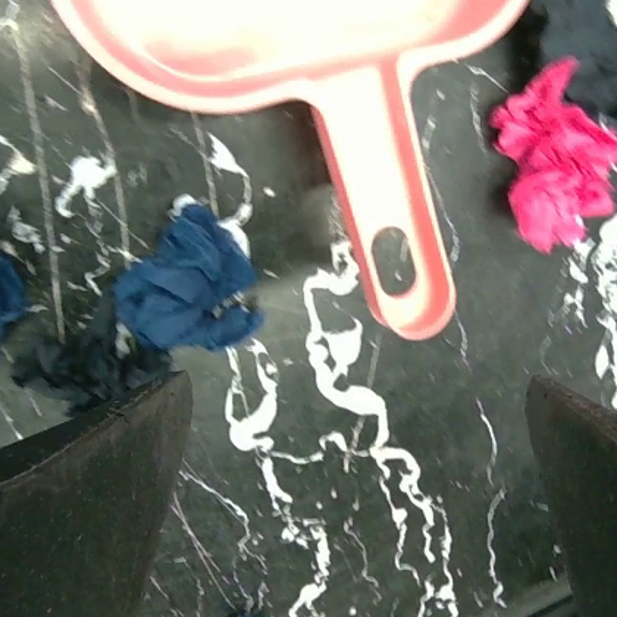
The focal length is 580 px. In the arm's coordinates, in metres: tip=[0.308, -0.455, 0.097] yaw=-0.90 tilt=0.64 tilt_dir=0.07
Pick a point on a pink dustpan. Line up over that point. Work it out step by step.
Pink dustpan: at (204, 37)
Going straight down, the gripper lands at: (281, 303)
Offset right in the image ≈ -0.021 m
Offset up in the image ≈ 0.089 m
Image right, in the arm's axes = (cos(yaw), sin(yaw)) = (cos(-0.90), sin(-0.90)) = (0.622, -0.783)
Image up, in the arm's axes = (-sin(yaw), cos(yaw)) = (0.783, 0.622)
Move = offset right * image right + offset up * image up = -0.021 * (0.622, -0.783) + 0.089 * (0.783, 0.622) = (0.057, 0.072) m
New position = tip + move = (0.308, -0.455) + (0.057, 0.072) = (0.365, -0.383) m
Length of the move = sqrt(0.057^2 + 0.072^2) = 0.092 m
Lined up already (within 0.02 m)? 0.092 >= 0.02, so no
